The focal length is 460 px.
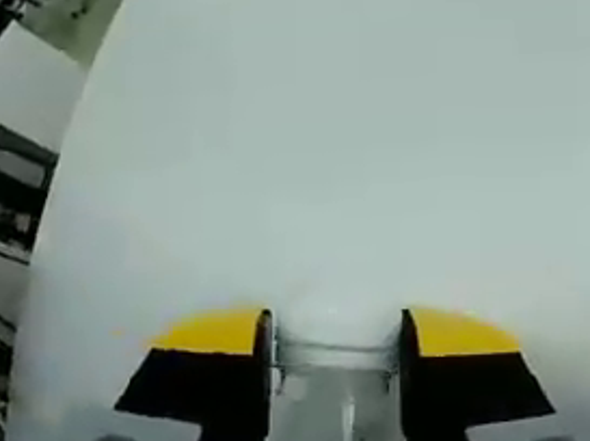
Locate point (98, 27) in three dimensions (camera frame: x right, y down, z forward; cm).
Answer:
(-155.3, -139.9, 305.4)

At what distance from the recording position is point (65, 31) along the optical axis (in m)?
3.74

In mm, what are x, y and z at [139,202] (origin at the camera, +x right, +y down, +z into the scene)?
(-94, -8, 266)

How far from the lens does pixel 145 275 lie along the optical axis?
240 mm

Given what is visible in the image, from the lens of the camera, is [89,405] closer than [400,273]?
No

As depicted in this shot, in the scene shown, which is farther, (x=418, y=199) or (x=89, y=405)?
(x=89, y=405)

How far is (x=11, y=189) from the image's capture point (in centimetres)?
43.7

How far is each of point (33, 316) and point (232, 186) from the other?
9.86 inches

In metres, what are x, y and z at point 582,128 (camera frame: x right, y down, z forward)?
(0.086, -0.023, 0.115)

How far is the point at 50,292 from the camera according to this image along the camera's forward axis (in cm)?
32.1

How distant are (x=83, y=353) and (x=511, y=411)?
0.26m

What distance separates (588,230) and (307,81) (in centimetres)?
13.6

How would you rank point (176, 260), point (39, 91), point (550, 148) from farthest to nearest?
point (39, 91) > point (176, 260) > point (550, 148)

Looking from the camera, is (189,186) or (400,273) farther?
(189,186)

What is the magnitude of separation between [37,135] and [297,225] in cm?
171.1

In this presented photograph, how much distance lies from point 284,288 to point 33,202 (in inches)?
15.82

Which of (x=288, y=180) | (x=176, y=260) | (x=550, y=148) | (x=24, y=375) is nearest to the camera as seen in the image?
(x=550, y=148)

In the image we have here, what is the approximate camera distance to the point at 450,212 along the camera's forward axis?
0.14m

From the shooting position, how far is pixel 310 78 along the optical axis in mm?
199

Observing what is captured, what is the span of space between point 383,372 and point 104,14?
3.66 meters

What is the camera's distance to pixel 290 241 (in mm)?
180

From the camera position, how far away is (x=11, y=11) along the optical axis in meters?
3.88

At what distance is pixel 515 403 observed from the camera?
0.07m
